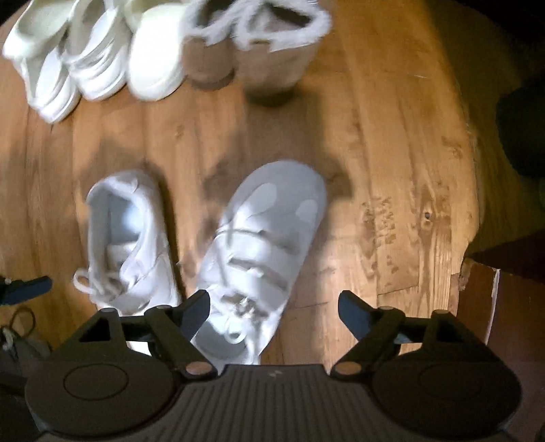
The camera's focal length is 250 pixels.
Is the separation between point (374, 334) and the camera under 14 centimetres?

yes

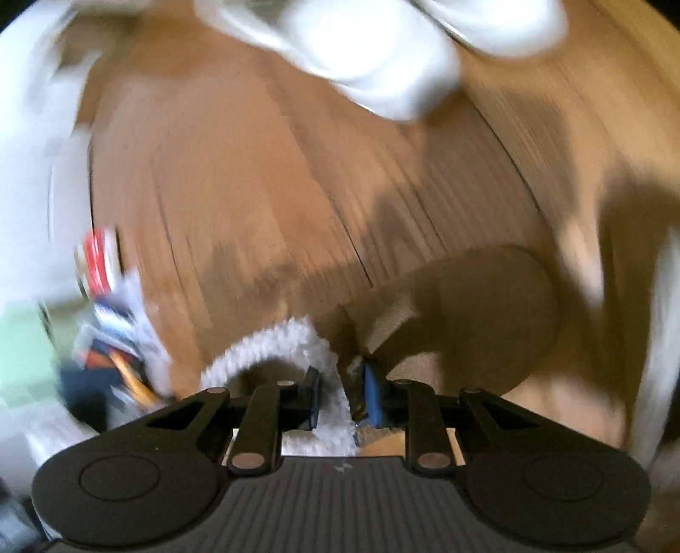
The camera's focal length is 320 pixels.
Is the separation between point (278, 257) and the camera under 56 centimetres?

yes

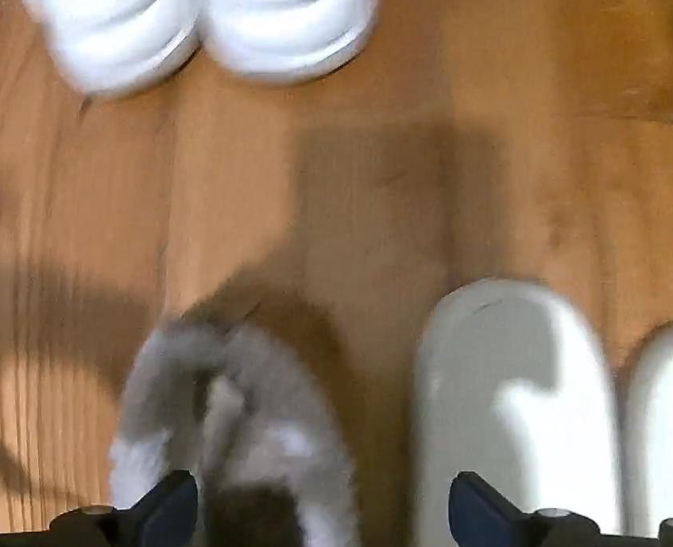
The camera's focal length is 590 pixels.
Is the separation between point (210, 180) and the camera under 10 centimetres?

no

